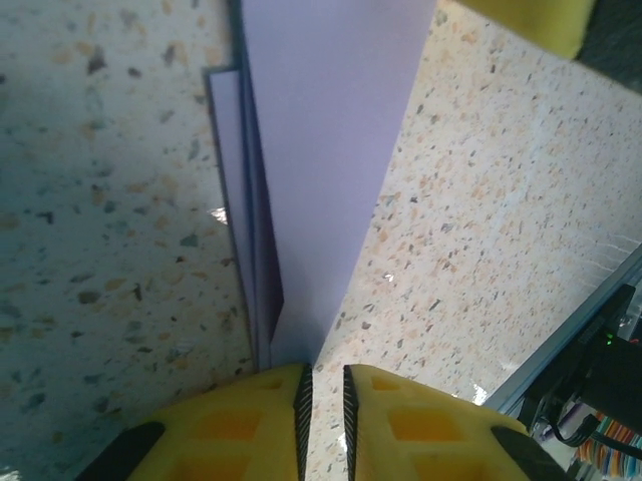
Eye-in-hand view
Query: Does the paper at (331, 150) sit beyond the 3.1 cm mark from the camera? (Y/N)
Result: Y.
Query: Can you measure the spot at pixel (436, 239) to the paper at (331, 150), in cm?
Result: 5.4 cm.
Query: Which is closer: the spot at pixel (119, 372), the spot at pixel (436, 239)?
Result: The spot at pixel (119, 372).
Query: Which is at a greater distance from the camera, the spot at pixel (613, 248) or the spot at pixel (312, 181)?
Result: The spot at pixel (613, 248).
Query: How far off is the spot at pixel (542, 39) from whoever took this picture, in cm?
Result: 4.7 cm.
Query: From the camera, how far is the spot at pixel (344, 436), in cm?
Result: 12.1 cm.
